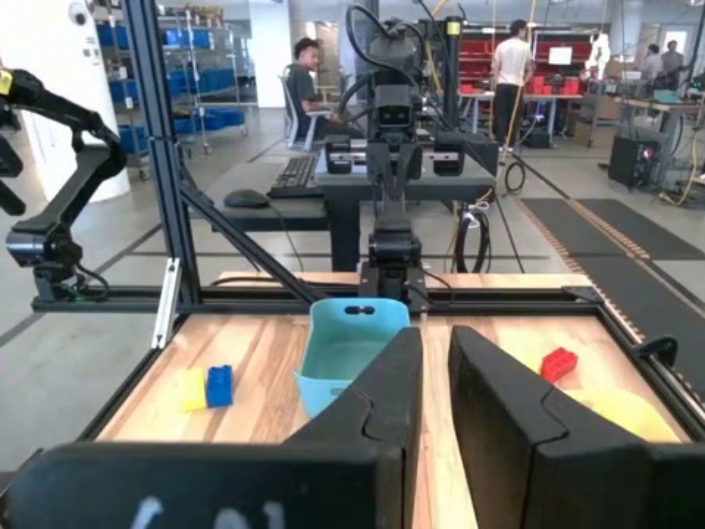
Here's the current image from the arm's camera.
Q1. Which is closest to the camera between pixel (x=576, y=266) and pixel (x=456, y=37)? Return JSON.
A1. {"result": "pixel (x=456, y=37)"}

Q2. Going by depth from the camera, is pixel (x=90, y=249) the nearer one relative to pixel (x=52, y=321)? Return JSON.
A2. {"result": false}

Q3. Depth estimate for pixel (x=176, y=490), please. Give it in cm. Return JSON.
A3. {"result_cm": 4}

